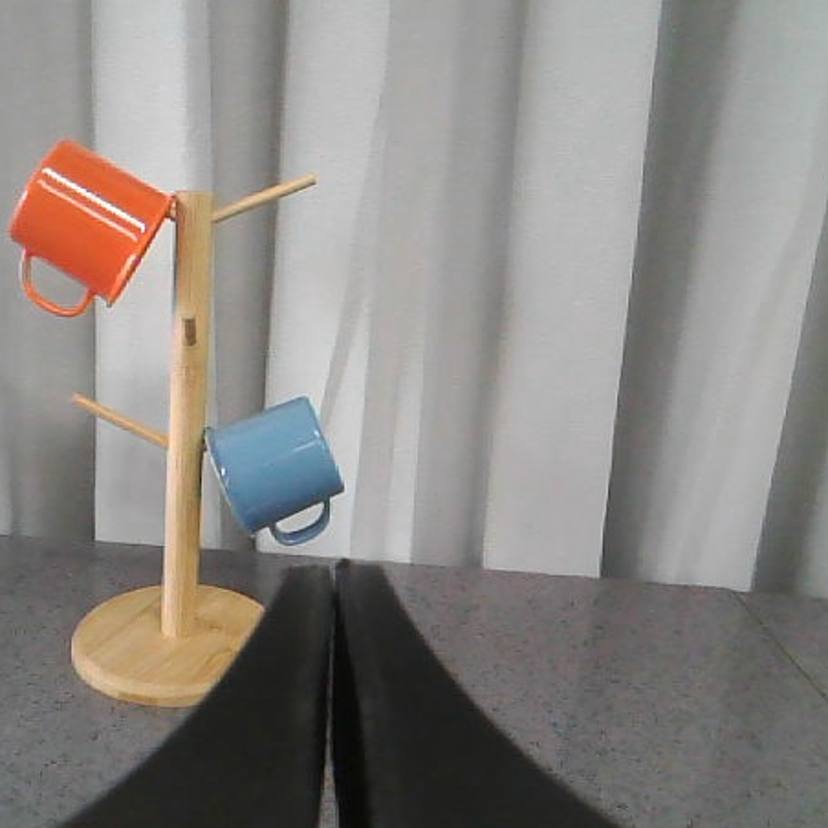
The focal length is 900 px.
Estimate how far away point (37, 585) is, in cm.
65.5
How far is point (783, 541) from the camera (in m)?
0.751
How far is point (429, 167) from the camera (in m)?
0.648
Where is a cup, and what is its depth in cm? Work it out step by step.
Position in the image: (88, 215)
Edges: (18, 202), (134, 266)
Size in the image = √((134 − 18)² + (266 − 202)²) = 132 px
Actual size ≈ 6.8 cm
Depth = focal length × actual size ÷ size in the image = 900 × 6.8 ÷ 132 = 46.4 cm
